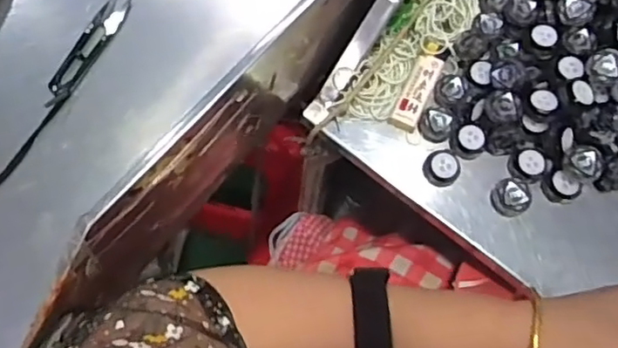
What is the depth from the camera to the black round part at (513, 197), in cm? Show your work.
Edge pixels: (489, 197), (532, 197)
Actual size across the line of sight ≈ 3.3 cm
Apparent size = 532 − 489 = 43 px
Focal length ≈ 590 px
Distance from the camera = focal length × actual size / apparent size = 590 × 3.3 / 43 = 45.3 cm
